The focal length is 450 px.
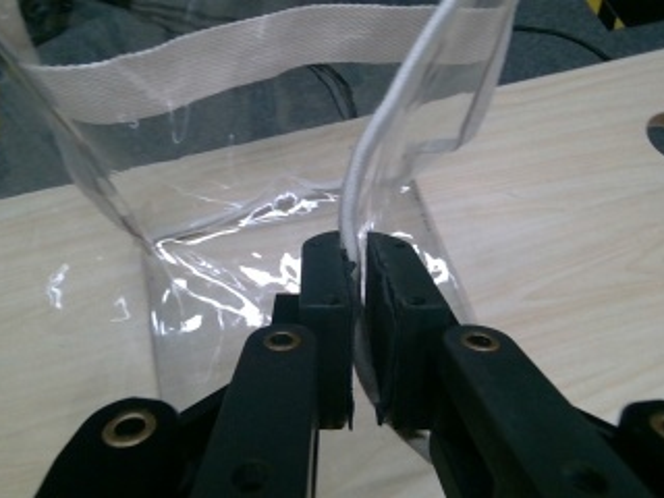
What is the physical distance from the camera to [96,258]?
0.305 meters

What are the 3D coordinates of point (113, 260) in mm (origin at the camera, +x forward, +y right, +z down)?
(304, -151, 8)

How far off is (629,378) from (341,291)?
0.266m

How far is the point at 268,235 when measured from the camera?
31.2 centimetres

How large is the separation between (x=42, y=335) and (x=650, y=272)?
398 mm

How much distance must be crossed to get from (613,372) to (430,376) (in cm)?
24.9

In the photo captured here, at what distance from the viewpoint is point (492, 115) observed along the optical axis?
1.175 feet

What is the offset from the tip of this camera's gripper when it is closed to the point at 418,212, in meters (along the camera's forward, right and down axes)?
(0.206, 0.055, -0.033)

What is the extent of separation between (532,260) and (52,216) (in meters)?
0.338

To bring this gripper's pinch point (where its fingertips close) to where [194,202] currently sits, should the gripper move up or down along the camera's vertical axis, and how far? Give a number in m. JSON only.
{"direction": "up", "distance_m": 0.041}

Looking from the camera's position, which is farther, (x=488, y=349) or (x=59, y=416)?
(x=59, y=416)

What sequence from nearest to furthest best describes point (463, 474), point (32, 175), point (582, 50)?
point (463, 474) < point (32, 175) < point (582, 50)

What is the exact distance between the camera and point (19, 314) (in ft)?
0.943

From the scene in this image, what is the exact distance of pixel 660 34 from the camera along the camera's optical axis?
118.5cm

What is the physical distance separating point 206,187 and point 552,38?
4.139ft

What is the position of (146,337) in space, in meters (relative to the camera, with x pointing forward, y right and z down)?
(0.281, -0.118, 0.056)

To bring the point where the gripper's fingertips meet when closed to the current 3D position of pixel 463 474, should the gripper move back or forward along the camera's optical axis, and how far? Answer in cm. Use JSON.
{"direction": "back", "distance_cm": 4.6}

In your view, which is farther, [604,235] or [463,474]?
[604,235]

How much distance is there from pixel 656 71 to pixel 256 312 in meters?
0.377

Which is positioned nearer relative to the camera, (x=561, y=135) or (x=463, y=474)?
(x=463, y=474)

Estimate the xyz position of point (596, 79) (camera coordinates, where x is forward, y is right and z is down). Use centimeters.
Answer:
(37.4, 21.6, -13.8)

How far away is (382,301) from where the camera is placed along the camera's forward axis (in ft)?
0.292

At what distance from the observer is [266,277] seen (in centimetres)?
29.8

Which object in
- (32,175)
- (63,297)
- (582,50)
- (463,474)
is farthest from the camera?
(582,50)

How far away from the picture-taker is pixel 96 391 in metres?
0.267

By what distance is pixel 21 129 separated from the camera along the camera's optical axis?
1145mm

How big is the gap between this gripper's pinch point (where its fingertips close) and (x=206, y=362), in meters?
0.191
